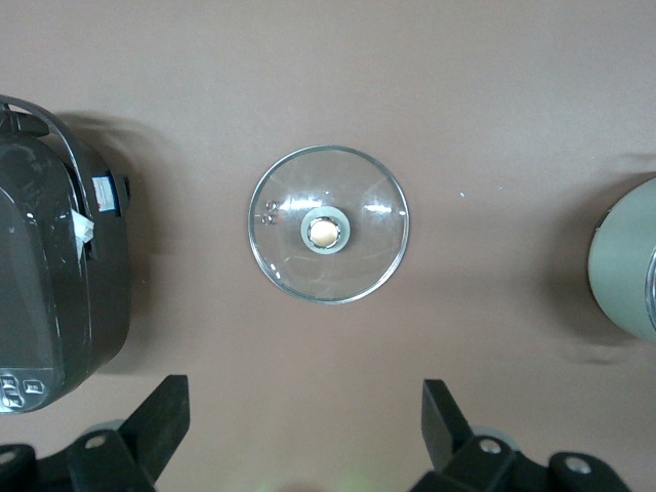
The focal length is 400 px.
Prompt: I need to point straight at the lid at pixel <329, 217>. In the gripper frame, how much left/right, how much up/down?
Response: 0.7 cm to the right, then 7.3 cm up

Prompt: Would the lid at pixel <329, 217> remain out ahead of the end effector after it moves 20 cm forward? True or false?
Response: true

